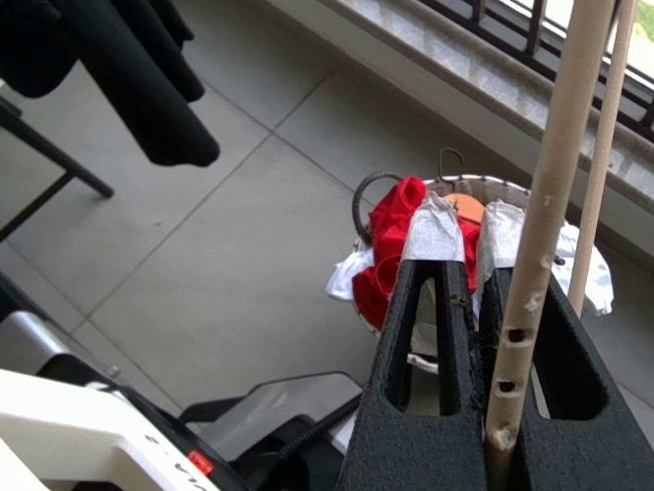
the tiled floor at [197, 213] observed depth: 155 cm
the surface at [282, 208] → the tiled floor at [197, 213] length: 20 cm
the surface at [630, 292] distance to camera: 127 cm
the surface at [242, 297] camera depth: 145 cm
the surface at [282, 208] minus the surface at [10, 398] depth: 117 cm
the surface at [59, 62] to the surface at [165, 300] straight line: 60 cm
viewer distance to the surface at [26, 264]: 159 cm
